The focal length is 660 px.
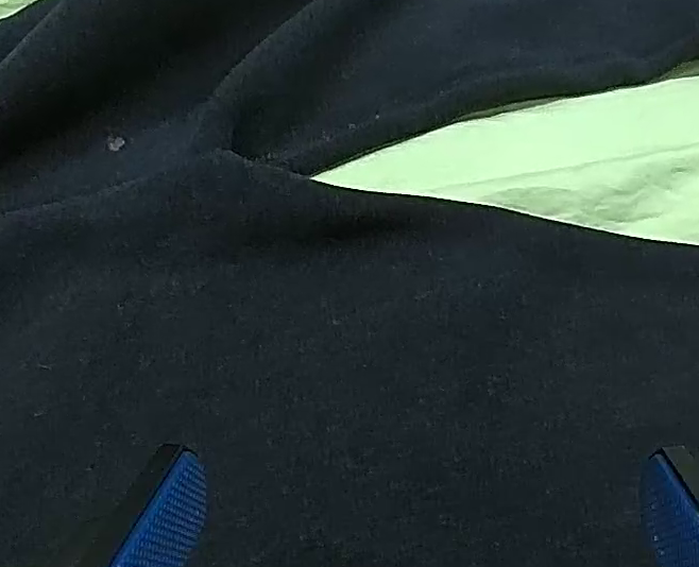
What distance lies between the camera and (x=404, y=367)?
0.20m

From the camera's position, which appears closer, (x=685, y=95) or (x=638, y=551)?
(x=638, y=551)

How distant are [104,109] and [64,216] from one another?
0.177ft

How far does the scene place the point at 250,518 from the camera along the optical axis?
0.18 metres

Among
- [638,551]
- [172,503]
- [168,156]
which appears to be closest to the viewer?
[172,503]

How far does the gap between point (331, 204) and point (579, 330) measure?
9.1cm

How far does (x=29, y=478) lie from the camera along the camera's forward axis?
177mm

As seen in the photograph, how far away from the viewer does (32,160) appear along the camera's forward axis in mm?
232

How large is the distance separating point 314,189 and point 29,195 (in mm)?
112

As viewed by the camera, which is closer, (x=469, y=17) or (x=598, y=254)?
(x=598, y=254)

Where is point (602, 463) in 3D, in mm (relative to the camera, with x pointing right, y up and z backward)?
(76, -55, -183)

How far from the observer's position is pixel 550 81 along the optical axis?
0.889 ft

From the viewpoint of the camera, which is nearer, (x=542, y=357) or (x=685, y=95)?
(x=542, y=357)

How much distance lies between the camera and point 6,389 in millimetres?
189

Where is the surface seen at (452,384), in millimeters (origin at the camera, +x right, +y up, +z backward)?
(31, -31, -195)

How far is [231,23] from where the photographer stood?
0.855 ft

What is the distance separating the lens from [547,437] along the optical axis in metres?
0.19

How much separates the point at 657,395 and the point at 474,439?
6.3 cm

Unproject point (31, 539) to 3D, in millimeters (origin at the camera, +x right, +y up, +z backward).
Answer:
(-96, -75, -168)

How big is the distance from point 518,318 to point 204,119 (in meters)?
0.14

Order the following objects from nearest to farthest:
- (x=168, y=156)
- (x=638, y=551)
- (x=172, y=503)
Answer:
(x=172, y=503) < (x=638, y=551) < (x=168, y=156)

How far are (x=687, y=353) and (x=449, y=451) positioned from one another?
90 millimetres

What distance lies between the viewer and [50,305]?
0.20m
